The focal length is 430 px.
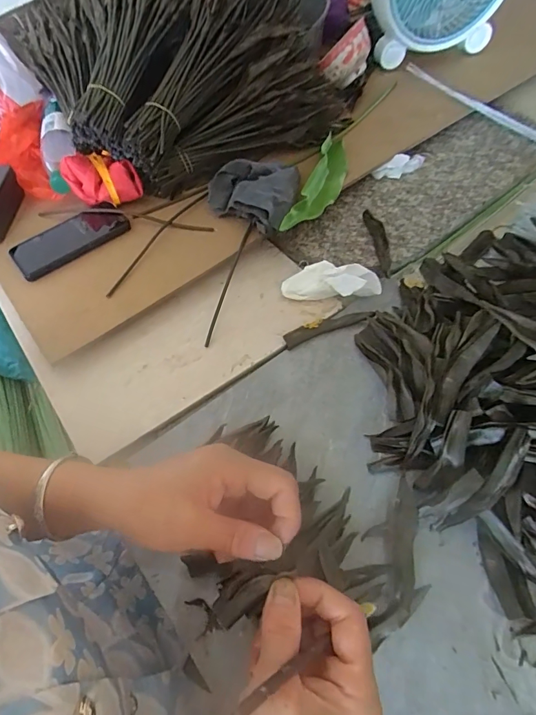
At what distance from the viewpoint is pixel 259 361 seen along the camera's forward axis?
1.628ft

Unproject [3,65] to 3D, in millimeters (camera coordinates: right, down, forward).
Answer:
(-422, -461, 659)

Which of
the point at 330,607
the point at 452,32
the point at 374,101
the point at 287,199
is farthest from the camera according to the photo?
the point at 452,32

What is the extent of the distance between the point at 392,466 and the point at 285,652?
237mm

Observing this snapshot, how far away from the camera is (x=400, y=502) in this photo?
39.7 centimetres

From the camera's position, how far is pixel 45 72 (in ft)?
2.25

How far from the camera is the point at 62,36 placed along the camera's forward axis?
2.203ft

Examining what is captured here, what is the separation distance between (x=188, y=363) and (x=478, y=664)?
1.243 ft

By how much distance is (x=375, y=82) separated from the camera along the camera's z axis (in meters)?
0.80

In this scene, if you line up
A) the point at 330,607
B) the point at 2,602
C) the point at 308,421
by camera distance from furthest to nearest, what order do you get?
the point at 308,421
the point at 330,607
the point at 2,602

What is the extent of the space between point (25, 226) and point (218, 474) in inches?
22.46

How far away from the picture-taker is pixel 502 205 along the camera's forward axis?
672 mm

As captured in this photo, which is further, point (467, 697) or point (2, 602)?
point (467, 697)

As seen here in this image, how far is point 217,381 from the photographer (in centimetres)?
48.6

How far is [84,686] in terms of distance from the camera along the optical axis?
0.715 feet

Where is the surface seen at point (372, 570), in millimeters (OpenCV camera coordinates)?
(89, 188, 379)

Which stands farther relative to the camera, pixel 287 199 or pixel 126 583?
pixel 287 199

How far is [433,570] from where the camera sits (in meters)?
0.38

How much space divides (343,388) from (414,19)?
0.76 meters

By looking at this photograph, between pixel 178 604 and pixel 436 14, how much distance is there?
1031 mm

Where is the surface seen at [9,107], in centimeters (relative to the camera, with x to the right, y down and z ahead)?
(-42.4, -40.5, 67.3)

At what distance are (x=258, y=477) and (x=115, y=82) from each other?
63.3 centimetres
